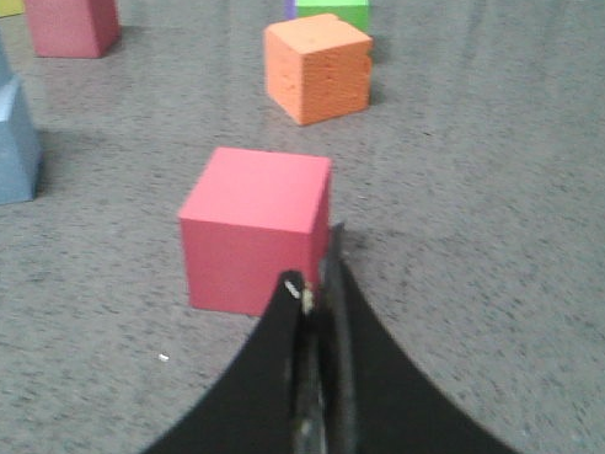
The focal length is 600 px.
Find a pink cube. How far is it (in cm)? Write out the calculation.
Position in the image: (69, 6)
Edge pixels: (26, 15), (117, 15)
Apparent span = 117 − 26 = 91 px
Physical span ≈ 8.1 cm
Depth = focal length × physical span / apparent span = 600 × 8.1 / 91 = 53.4 cm
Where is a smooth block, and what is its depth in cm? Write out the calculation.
Position in the image: (252, 218)
Edge pixels: (245, 312), (260, 152)
Apparent span = √((260 − 245)² + (312 − 152)²) = 161 px
Physical span ≈ 8.1 cm
Depth = focal length × physical span / apparent span = 600 × 8.1 / 161 = 30.2 cm
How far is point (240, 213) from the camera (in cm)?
27.8
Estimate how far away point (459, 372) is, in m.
0.276
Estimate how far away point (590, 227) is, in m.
0.360
